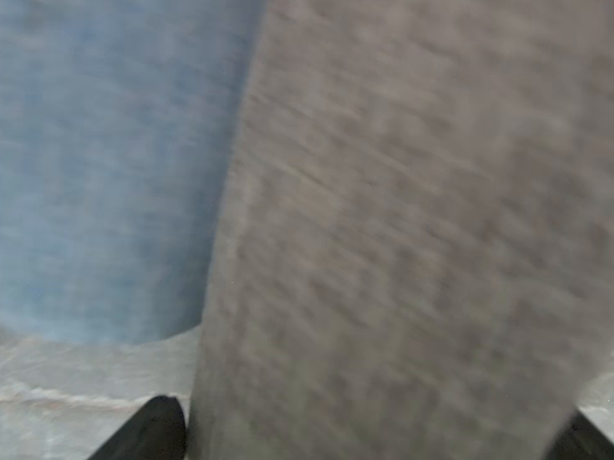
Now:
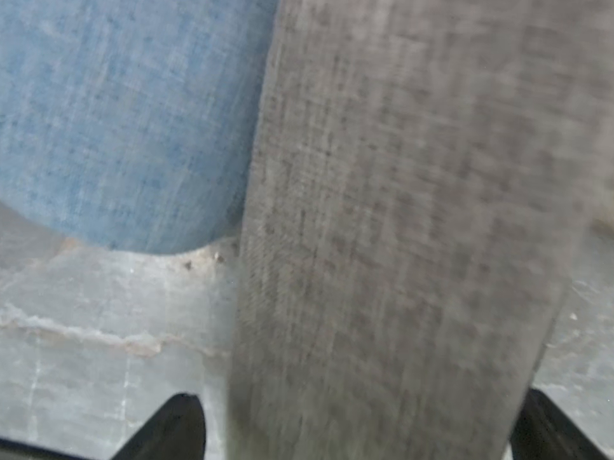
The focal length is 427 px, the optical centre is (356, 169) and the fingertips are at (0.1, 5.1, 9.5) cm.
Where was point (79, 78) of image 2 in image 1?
[32, 185]
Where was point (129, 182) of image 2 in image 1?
[100, 284]
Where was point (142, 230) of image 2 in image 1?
[119, 329]
